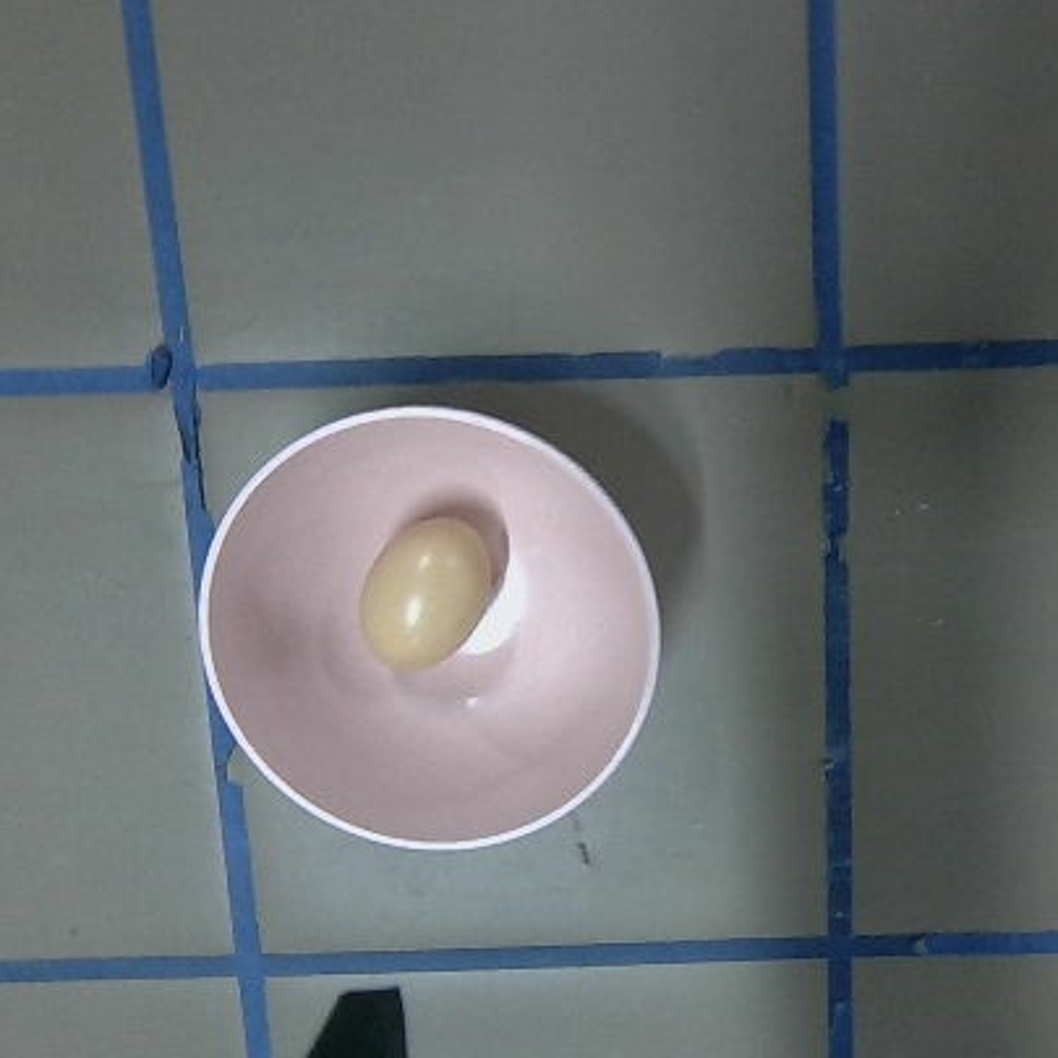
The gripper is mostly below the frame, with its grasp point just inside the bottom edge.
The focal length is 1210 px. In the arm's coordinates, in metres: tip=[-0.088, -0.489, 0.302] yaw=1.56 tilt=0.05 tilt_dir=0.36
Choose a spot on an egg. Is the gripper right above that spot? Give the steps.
Egg: at (427, 594)
Going straight down, the gripper lands at: (696, 603)
Error right in the image ≈ -0.094 m
Error up in the image ≈ 0.013 m
Image right, in the arm's axes = (cos(yaw), sin(yaw)) = (cos(1.56), sin(1.56)) = (0.011, 1.000)
Image up, in the arm's axes = (-sin(yaw), cos(yaw)) = (-1.000, 0.011)
Move = error right × image right + error up × image up = -0.094 × (0.011, 1.000) + 0.013 × (-1.000, 0.011) = (-0.014, -0.094) m
New position = tip + move = (-0.088, -0.489) + (-0.014, -0.094) = (-0.102, -0.583) m
Distance to move = √((-0.014)² + (-0.094)²) = 0.095 m
Lined up (within 0.02 m)? 0.095 ≥ 0.02, so no
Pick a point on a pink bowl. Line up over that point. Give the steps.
Pink bowl: at (434, 735)
Going straight down, the gripper lands at: (696, 603)
Error right in the image ≈ -0.099 m
Error up in the image ≈ -0.044 m
Image right, in the arm's axes = (cos(yaw), sin(yaw)) = (cos(1.56), sin(1.56)) = (0.011, 1.000)
Image up, in the arm's axes = (-sin(yaw), cos(yaw)) = (-1.000, 0.011)
Move = error right × image right + error up × image up = -0.099 × (0.011, 1.000) + (-0.044) × (-1.000, 0.011) = (0.043, -0.099) m
New position = tip + move = (-0.088, -0.489) + (0.043, -0.099) = (-0.045, -0.588) m
Distance to move = √(0.043² + (-0.099)²) = 0.108 m
Lined up already (within 0.02 m)? 0.108 ≥ 0.02, so no
